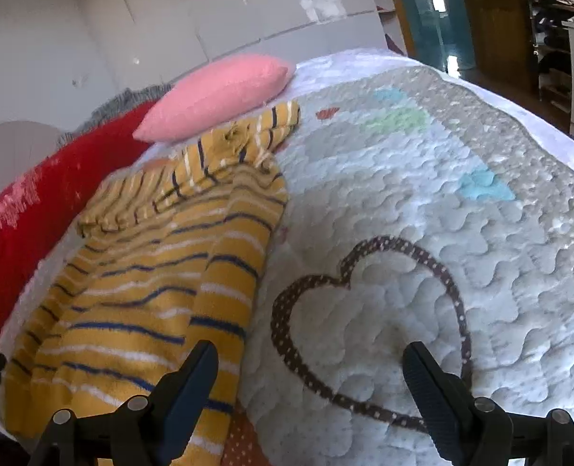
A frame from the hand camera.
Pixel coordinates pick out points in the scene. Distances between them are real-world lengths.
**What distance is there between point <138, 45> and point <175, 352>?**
98.9 in.

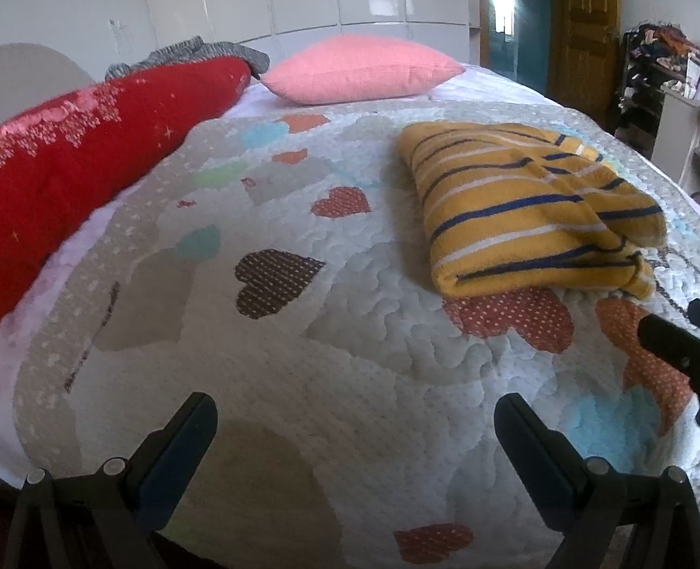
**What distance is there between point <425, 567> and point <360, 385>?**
3.9 in.

